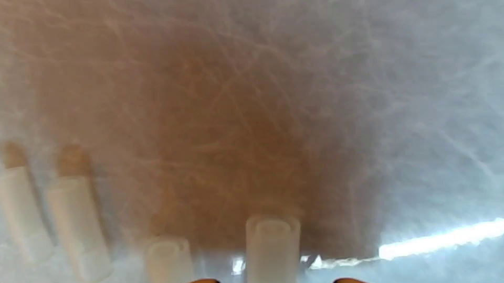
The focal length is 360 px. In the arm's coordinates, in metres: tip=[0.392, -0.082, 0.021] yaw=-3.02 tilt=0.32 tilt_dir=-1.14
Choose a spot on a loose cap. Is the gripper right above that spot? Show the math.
Loose cap: at (271, 251)
Where the gripper would land: (252, 255)
Error right in the image ~ 0.005 m
Error up in the image ~ 0.002 m
Image right, in the arm's axes = (cos(yaw), sin(yaw)) = (cos(-3.02), sin(-3.02)) = (-0.993, -0.121)
Image up, in the arm's axes = (-sin(yaw), cos(yaw)) = (0.121, -0.993)
Move = error right * image right + error up * image up = 0.005 * (-0.993, -0.121) + 0.002 * (0.121, -0.993) = (-0.005, -0.003) m
New position = tip + move = (0.392, -0.082) + (-0.005, -0.003) = (0.387, -0.085) m
Distance to move = sqrt((-0.005)**2 + (-0.003)**2) = 0.006 m
Lined up (within 0.02 m)? 0.006 < 0.02, so yes
